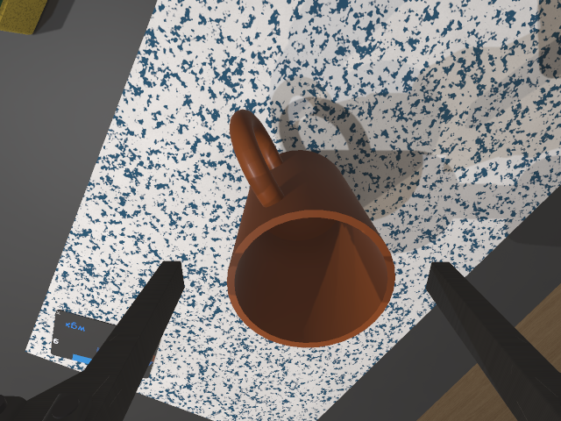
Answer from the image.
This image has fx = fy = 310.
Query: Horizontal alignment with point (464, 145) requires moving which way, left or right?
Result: right
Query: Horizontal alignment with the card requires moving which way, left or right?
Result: left
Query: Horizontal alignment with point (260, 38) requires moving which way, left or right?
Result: left
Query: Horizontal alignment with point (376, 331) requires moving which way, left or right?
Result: right
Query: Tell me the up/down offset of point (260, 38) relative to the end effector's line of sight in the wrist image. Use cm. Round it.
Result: 9 up
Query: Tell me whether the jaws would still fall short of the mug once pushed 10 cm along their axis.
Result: Nope.
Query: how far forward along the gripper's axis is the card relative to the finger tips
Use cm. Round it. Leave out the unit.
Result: 10
